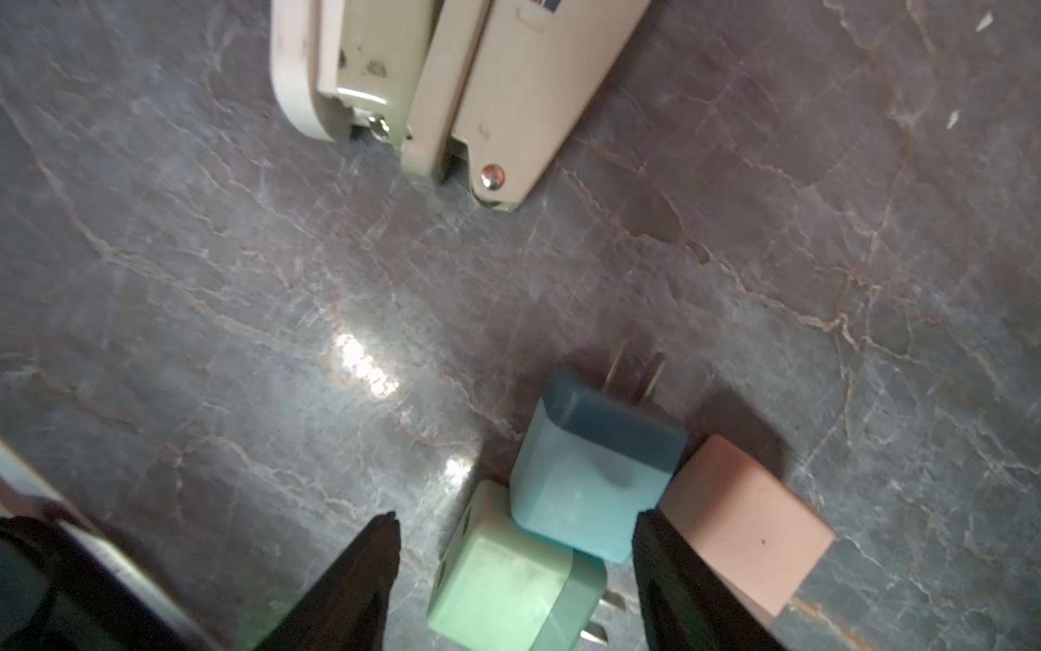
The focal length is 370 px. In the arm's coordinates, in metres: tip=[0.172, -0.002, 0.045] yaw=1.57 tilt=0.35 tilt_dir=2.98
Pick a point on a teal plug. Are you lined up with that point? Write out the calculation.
Teal plug: at (591, 479)
Spot straight below the gripper: (512, 489)
Error right in the picture ≈ 0.023 m
Error up in the picture ≈ 0.005 m
Picture right, in the arm's axes = (cos(yaw), sin(yaw)) = (cos(1.57), sin(1.57)) = (0.001, 1.000)
Picture up, in the arm's axes = (-sin(yaw), cos(yaw)) = (-1.000, 0.001)
Move = error right × picture right + error up × picture up = 0.023 × (0.001, 1.000) + 0.005 × (-1.000, 0.001) = (-0.005, 0.023) m
Target = tip + move = (0.172, -0.002) + (-0.005, 0.023) = (0.167, 0.021) m
Distance to move = √((-0.005)² + 0.023²) = 0.024 m
Lined up (within 0.02 m)? 0.024 ≥ 0.02, so no
